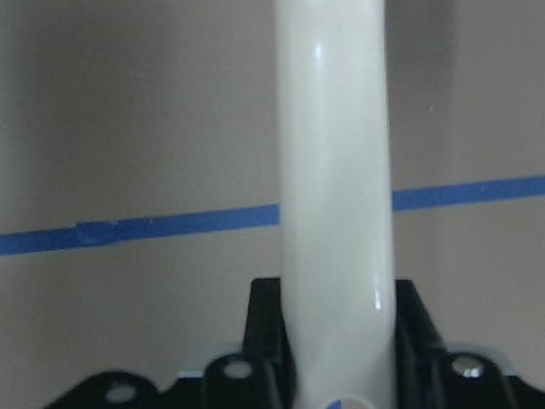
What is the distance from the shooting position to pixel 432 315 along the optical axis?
31.1 cm

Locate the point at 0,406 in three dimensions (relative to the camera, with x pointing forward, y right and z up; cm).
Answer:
(30.8, -12.4, -9.2)

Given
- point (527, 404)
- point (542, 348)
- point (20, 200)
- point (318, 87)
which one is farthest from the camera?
point (542, 348)

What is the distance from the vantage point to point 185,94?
25.5 centimetres

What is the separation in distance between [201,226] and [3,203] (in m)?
0.080

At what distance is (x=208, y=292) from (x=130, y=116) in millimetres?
86

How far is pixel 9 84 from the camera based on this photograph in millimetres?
247

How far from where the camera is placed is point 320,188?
13.4cm

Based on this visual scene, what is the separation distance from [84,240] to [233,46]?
0.102 meters

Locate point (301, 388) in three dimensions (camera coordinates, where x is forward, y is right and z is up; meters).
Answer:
(0.136, 0.006, -0.037)

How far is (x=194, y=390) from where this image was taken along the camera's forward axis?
0.112 metres

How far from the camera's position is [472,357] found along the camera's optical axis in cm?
11.3

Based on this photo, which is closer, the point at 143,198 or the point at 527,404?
the point at 527,404

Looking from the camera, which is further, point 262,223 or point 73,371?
point 73,371

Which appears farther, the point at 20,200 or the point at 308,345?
the point at 20,200

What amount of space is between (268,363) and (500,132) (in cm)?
19.8

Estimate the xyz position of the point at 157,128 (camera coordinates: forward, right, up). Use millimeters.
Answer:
(260, -46, 30)

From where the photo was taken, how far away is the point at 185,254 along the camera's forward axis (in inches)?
11.20

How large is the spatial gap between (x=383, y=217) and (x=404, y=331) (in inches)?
0.92

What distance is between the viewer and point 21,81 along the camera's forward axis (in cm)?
24.7

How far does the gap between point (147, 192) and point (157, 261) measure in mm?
32

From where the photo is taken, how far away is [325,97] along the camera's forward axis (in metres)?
0.133

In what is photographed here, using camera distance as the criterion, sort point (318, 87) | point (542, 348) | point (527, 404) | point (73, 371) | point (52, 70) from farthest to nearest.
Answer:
point (542, 348) → point (73, 371) → point (52, 70) → point (318, 87) → point (527, 404)
